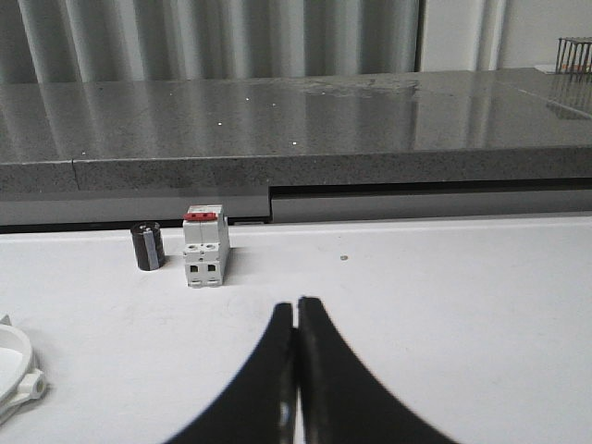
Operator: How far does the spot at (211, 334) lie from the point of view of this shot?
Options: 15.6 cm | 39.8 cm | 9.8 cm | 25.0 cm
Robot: 39.8 cm
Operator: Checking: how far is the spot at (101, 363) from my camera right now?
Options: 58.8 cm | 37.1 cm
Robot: 37.1 cm
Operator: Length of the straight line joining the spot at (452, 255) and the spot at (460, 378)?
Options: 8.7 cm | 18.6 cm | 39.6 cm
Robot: 18.6 cm
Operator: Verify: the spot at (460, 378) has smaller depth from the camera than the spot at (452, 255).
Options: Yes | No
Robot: Yes
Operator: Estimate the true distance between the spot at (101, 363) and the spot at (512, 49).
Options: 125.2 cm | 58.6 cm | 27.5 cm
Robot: 125.2 cm
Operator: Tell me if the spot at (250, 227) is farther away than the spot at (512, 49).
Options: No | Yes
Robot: No
